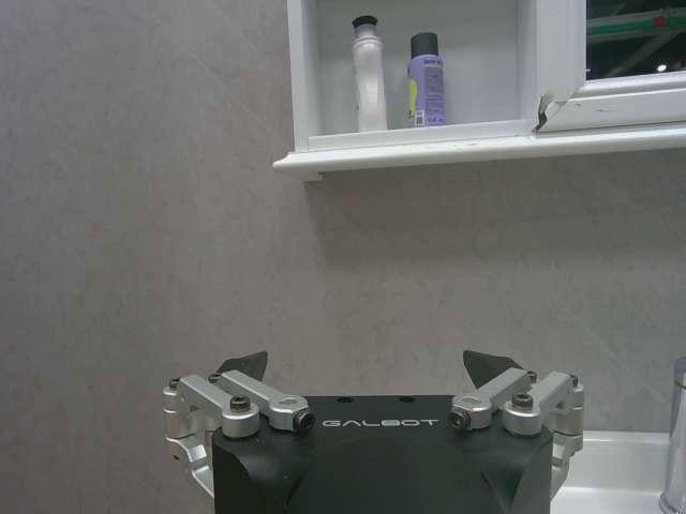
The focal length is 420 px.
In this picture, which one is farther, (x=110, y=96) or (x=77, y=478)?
(x=77, y=478)

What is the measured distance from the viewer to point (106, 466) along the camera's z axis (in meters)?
0.69

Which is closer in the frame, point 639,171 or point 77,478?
point 639,171

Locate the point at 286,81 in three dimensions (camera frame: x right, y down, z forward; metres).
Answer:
(-0.082, -0.251, 0.584)

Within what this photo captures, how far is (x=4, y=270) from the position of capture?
2.229 ft

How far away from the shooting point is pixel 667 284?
20.74 inches

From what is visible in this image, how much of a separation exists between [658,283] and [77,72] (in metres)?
0.87

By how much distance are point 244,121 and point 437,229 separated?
31.1 centimetres

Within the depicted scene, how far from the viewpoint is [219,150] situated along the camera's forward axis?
0.61 metres

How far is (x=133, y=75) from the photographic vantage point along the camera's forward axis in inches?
24.35

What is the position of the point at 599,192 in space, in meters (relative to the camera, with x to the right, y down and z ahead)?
(0.322, -0.089, 0.528)

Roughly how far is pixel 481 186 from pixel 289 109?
282 millimetres

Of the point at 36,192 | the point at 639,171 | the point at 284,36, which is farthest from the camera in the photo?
the point at 36,192

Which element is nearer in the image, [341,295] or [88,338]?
[341,295]

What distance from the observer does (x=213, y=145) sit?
1.996 feet

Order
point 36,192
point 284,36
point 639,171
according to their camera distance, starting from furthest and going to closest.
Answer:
point 36,192 → point 284,36 → point 639,171

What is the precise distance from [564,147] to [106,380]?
2.388 ft

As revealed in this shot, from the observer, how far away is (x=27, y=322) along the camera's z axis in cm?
68.4

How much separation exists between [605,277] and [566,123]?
0.22 m

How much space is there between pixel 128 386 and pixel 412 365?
45.2 centimetres

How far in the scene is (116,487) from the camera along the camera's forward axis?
0.69m

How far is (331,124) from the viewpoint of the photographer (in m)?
0.58

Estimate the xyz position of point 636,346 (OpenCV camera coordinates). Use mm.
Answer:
(376, 109, 539)
